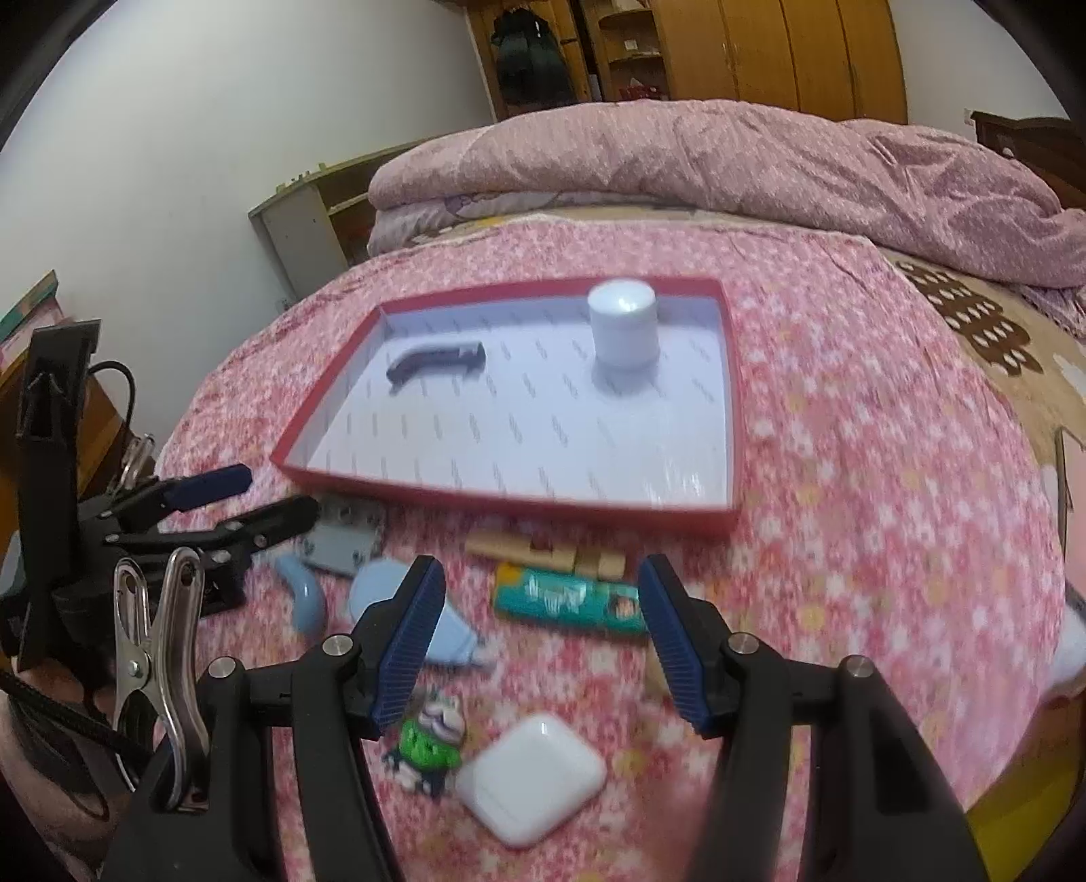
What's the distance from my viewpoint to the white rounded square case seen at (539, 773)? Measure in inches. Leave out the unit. 4.9
